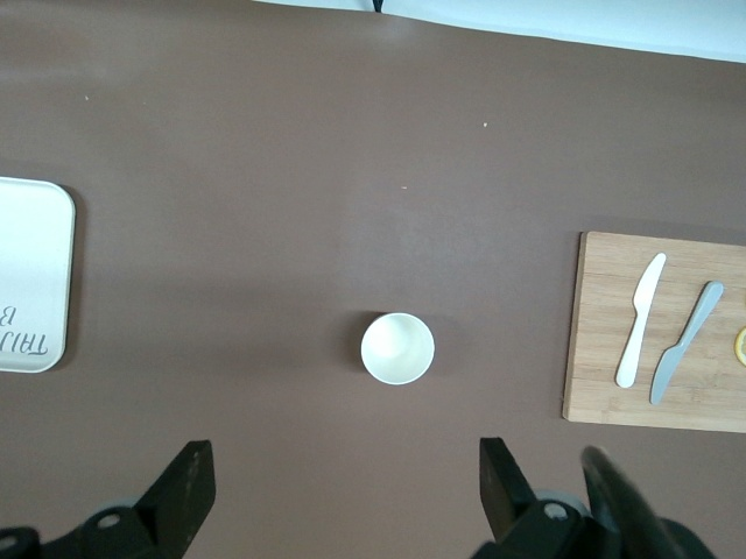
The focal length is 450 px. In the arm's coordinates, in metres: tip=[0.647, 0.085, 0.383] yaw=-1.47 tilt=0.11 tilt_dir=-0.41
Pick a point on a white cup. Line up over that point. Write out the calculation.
White cup: at (398, 348)
Where the gripper would land: (347, 323)
Gap right in the image: about 0.060 m
Gap up in the image: about -0.031 m
Image right, in the arm's axes = (cos(yaw), sin(yaw)) = (cos(-1.47), sin(-1.47)) = (0.101, -0.995)
Image up, in the arm's axes = (-sin(yaw), cos(yaw)) = (0.995, 0.101)
Move = gap right * image right + gap up * image up = 0.060 * (0.101, -0.995) + (-0.031) * (0.995, 0.101) = (-0.025, -0.063) m
New position = tip + move = (0.647, 0.085) + (-0.025, -0.063) = (0.622, 0.022) m
Distance to move = sqrt((-0.025)^2 + (-0.063)^2) = 0.068 m
Lined up before moving (within 0.02 m)? 0.068 >= 0.02, so no
